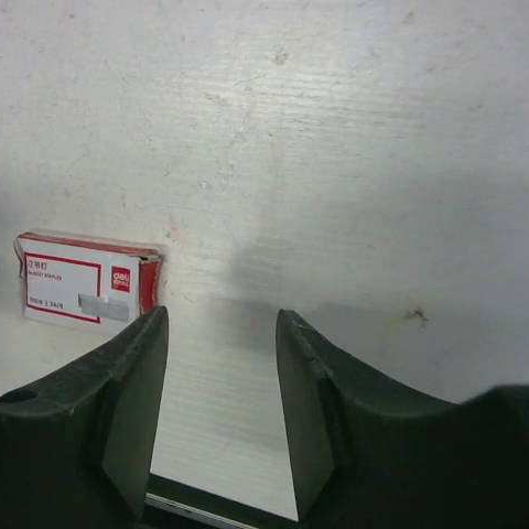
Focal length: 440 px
1. left or right to line up w/ the box at (86, 283)?
left
2. From the camera, how far is the box at (86, 283) in cm?
18.8
